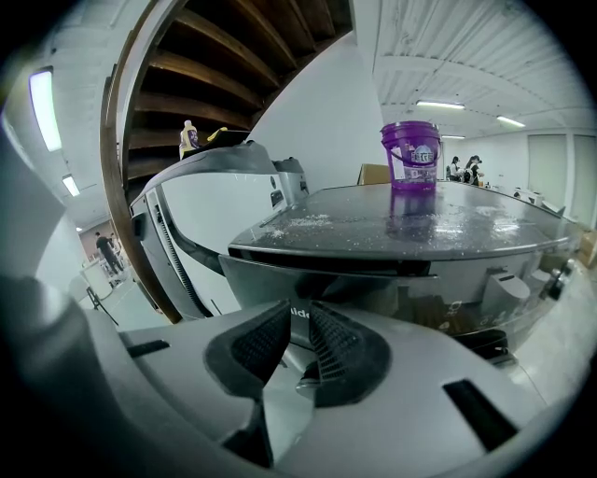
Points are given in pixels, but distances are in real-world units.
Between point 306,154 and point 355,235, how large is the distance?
1.510m

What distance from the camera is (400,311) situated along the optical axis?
0.318ft

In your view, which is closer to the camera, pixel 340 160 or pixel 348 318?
pixel 348 318

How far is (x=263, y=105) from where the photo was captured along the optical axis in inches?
49.31

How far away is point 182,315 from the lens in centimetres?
57.1

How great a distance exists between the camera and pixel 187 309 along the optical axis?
0.510 m

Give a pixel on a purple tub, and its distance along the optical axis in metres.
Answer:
[412,155], 0.268 metres

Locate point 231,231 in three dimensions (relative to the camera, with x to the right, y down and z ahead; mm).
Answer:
(-203, -9, 389)

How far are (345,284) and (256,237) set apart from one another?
10.5 cm

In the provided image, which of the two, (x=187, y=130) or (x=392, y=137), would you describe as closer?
(x=392, y=137)

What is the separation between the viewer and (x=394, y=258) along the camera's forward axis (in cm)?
10.1

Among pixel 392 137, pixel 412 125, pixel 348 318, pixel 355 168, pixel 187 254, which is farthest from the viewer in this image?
pixel 355 168

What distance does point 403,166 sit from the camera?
0.984 feet

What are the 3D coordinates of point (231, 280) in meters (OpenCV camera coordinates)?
(-0.079, 0.052, 0.149)

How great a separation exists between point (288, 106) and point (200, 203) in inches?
62.24

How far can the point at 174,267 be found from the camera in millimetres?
413

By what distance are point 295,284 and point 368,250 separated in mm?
70

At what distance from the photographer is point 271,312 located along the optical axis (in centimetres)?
8.6
